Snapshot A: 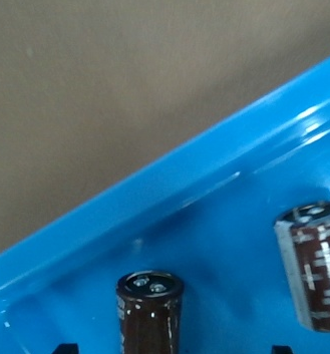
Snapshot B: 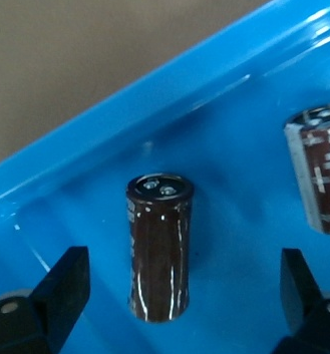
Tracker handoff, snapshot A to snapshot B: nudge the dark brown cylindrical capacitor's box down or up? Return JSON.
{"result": "up"}
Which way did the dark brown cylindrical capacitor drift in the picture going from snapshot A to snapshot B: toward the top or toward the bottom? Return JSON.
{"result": "toward the top"}
